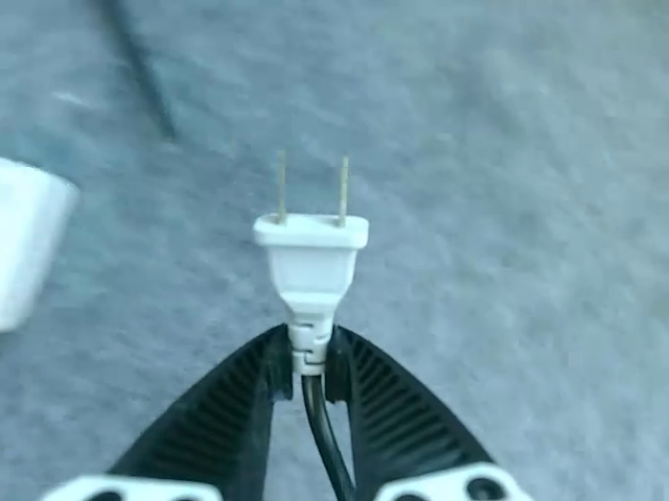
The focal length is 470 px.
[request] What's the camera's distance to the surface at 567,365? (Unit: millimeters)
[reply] 165
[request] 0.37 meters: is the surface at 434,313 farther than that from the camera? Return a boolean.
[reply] false
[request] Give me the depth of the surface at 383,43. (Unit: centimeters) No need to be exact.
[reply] 16
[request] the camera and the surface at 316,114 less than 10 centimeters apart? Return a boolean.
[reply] false
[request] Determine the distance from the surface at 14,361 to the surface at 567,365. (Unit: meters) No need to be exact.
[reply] 0.18
